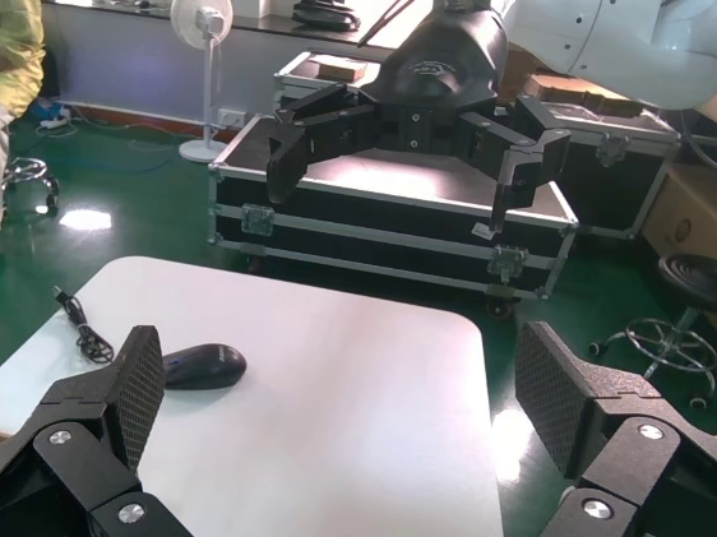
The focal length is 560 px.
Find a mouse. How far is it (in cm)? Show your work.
Pixel: (203, 366)
Edges: (205, 343), (205, 389)
Apparent span = 389 − 343 = 46 px
True span ≈ 5.4 cm
Distance from the camera = focal length × true span ÷ apparent span = 560 × 5.4 ÷ 46 = 65.7 cm
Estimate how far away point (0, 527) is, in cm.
9.9
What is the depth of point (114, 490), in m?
0.093
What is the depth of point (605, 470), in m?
0.096
